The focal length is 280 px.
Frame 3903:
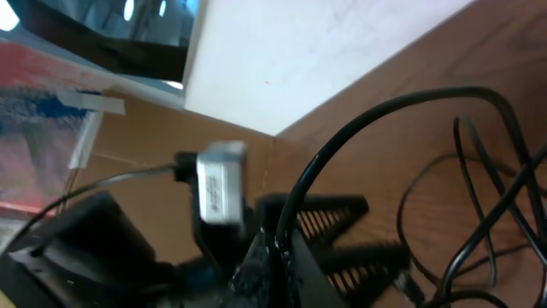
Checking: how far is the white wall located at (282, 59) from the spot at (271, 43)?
0.053 metres

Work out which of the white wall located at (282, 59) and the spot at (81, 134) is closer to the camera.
the white wall located at (282, 59)

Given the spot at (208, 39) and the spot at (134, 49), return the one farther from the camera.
the spot at (134, 49)

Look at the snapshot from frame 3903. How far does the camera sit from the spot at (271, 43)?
0.572 metres

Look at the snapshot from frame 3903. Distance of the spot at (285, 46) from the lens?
0.570 metres

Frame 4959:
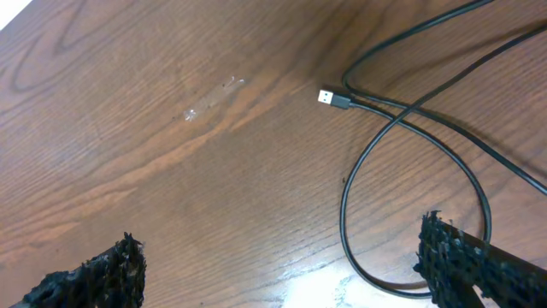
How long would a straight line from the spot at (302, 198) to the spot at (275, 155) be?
0.052 metres

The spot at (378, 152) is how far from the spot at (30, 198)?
0.478 metres

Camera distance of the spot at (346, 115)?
0.268 metres

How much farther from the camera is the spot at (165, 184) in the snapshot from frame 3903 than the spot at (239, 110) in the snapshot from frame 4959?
0.594 metres

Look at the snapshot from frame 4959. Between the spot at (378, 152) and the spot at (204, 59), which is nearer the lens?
the spot at (378, 152)

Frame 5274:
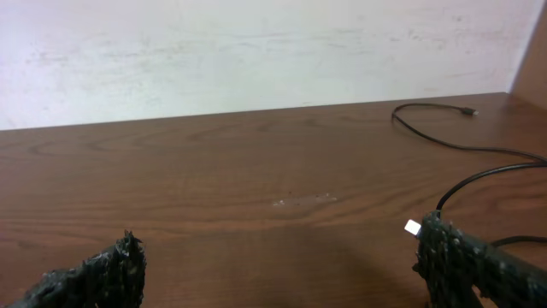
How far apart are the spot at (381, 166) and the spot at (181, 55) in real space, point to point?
0.424 metres

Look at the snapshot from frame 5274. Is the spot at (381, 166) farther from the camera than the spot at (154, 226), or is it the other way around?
the spot at (381, 166)

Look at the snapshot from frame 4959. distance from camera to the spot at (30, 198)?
0.400 metres

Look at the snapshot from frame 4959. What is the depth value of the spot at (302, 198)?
0.277 metres

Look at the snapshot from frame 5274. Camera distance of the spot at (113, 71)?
0.557 metres

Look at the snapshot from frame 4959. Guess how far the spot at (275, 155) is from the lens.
0.288 metres

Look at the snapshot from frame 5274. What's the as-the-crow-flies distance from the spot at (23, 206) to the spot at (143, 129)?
0.239 metres

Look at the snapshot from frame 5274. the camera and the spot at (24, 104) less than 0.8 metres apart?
yes

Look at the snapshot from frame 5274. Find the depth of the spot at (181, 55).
0.546 metres

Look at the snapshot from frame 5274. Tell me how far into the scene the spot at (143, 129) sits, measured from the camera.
0.570 metres

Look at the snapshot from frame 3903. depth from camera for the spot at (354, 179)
0.543 metres

